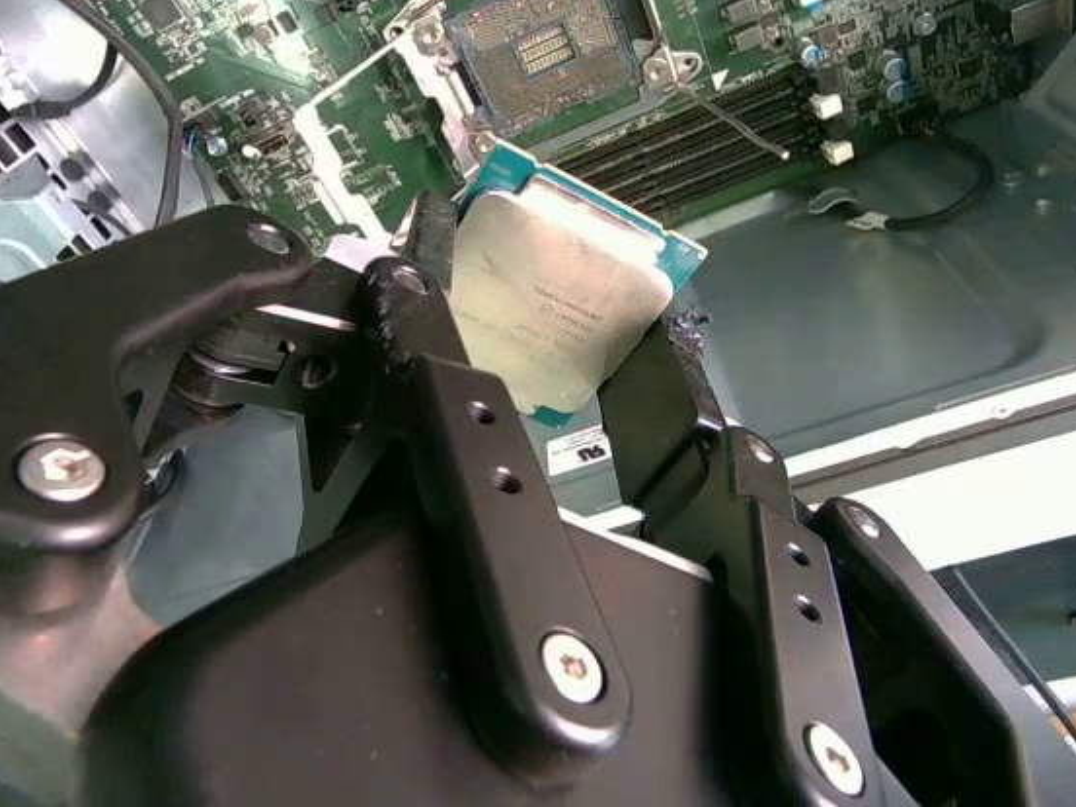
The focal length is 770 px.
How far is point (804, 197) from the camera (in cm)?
31.0
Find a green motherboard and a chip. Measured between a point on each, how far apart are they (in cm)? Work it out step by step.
Green motherboard: pixel (353, 28), depth: about 28.3 cm
Chip: pixel (544, 47), depth: about 28.3 cm
Gap in the image plane: about 7.1 cm
Depth gap = 28.3 - 28.3 = 0.0 cm
Total distance = sqrt(gap in the image plane^2 + depth gap^2) = sqrt(7.1^2 + 0.0^2) = 7.1 cm
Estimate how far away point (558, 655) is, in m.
0.063
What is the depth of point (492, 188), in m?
0.138
